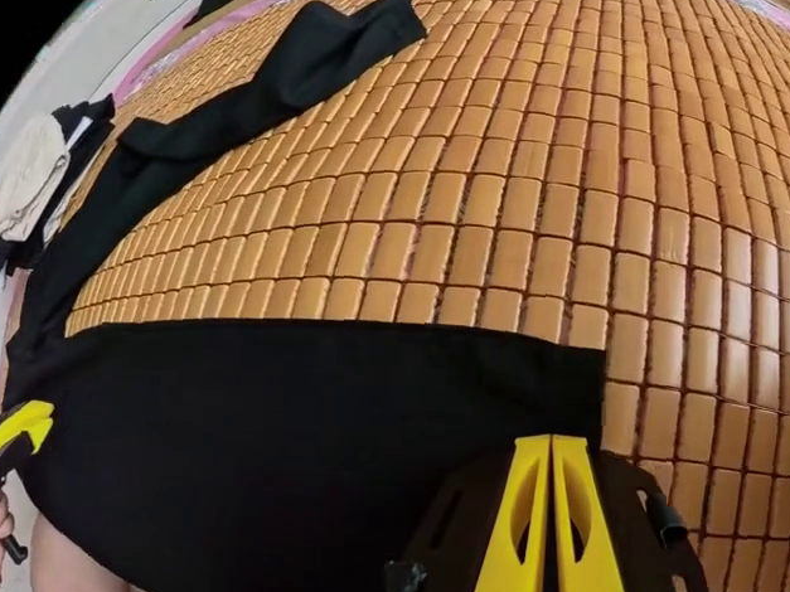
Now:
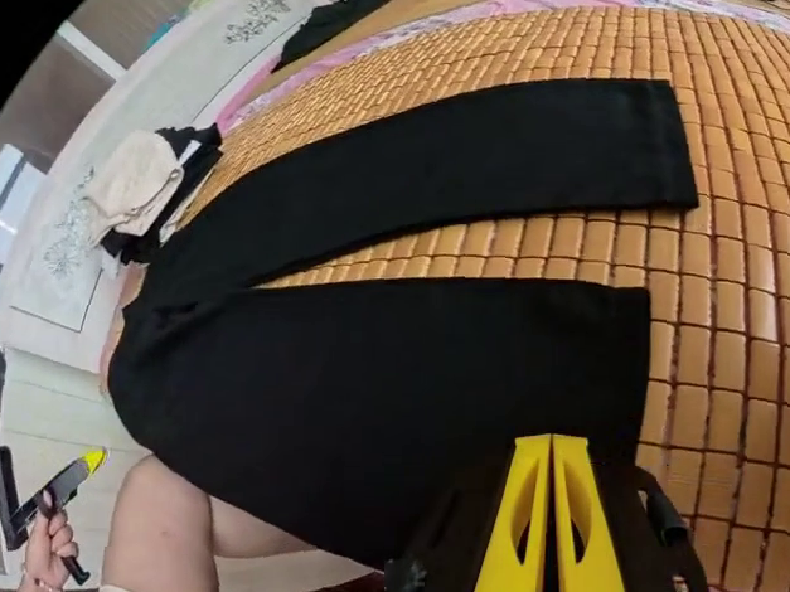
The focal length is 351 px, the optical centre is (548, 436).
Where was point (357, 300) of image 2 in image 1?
[241, 335]
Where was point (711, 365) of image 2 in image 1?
[677, 433]
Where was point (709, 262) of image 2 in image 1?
[684, 303]
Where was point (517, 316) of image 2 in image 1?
[448, 372]
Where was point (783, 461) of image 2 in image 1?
[742, 531]
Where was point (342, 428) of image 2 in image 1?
[246, 506]
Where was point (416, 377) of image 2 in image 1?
[325, 448]
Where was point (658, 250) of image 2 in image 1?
[625, 282]
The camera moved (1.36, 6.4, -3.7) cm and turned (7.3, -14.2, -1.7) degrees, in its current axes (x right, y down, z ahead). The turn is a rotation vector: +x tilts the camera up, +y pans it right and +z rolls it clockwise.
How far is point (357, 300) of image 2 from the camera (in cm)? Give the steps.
Same point in image 1: (241, 335)
Lens distortion: too large to triangulate
Depth ≈ 23.8 cm
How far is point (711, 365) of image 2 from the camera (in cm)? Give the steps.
Same point in image 1: (677, 433)
Lens distortion: too large to triangulate
Depth ≈ 19.0 cm
